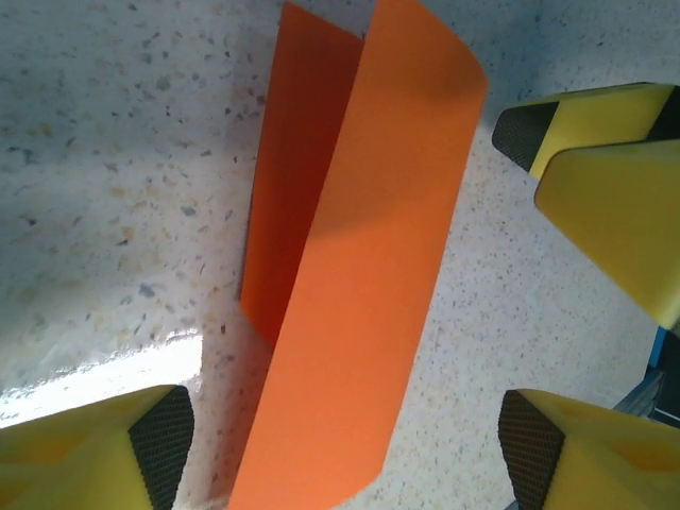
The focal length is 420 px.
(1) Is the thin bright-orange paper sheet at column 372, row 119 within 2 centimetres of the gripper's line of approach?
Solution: No
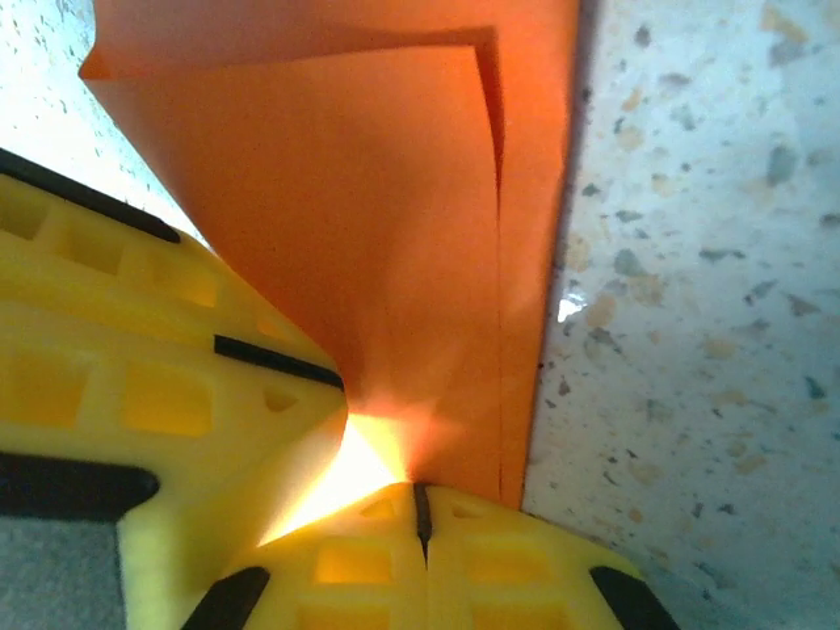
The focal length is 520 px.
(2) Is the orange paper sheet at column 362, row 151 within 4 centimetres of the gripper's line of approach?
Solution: No
